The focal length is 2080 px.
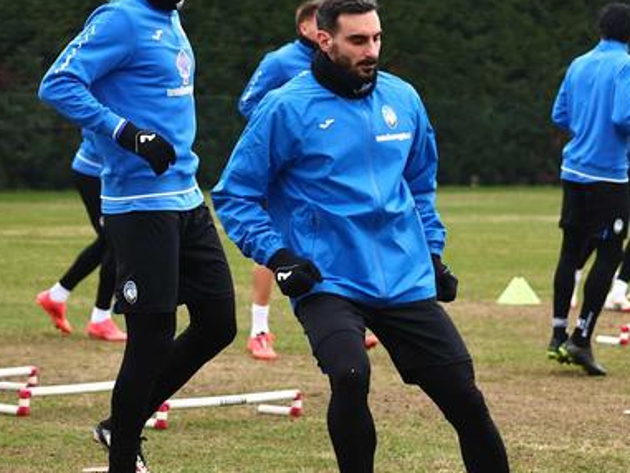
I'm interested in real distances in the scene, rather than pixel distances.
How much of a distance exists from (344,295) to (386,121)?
1.95 feet

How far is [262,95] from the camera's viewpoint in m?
11.8

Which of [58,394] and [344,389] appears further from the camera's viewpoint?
[58,394]

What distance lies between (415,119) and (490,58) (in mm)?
32379

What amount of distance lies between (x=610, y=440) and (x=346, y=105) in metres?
3.13

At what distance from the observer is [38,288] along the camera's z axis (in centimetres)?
1700

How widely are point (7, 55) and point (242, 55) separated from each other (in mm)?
4461

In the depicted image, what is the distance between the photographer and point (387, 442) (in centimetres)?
922

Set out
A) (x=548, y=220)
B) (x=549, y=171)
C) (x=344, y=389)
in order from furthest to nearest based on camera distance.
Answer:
(x=549, y=171), (x=548, y=220), (x=344, y=389)

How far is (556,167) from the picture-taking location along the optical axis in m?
39.3

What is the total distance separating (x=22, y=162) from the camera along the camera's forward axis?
33.7 meters

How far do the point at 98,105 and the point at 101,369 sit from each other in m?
4.53

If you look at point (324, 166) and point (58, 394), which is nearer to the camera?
point (324, 166)

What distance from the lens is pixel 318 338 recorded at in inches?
263

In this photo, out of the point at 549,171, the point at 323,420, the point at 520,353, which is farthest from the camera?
the point at 549,171

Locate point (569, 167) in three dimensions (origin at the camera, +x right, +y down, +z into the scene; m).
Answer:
(1.54, -0.42, 12.56)

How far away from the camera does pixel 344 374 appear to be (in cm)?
659

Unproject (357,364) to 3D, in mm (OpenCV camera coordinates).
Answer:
(136, 405, 6591)

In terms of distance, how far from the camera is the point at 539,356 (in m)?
12.8

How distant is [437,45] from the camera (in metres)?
38.5

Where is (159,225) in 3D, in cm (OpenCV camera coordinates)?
(-57, -4, 766)

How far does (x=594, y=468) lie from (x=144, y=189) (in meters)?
2.31

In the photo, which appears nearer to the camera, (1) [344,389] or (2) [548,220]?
(1) [344,389]
